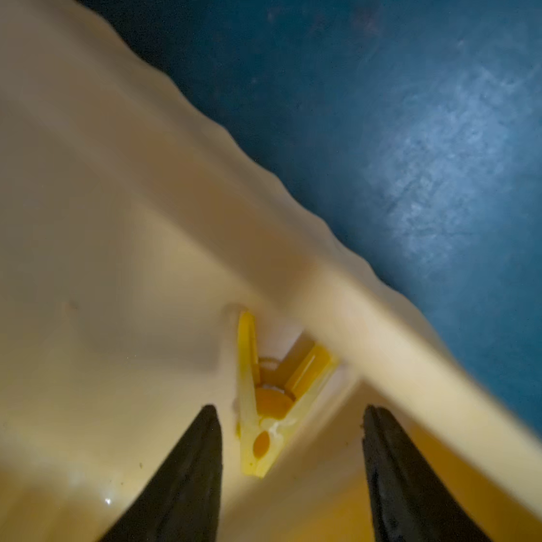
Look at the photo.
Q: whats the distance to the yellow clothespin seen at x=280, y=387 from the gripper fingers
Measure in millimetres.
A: My estimate: 15 mm.
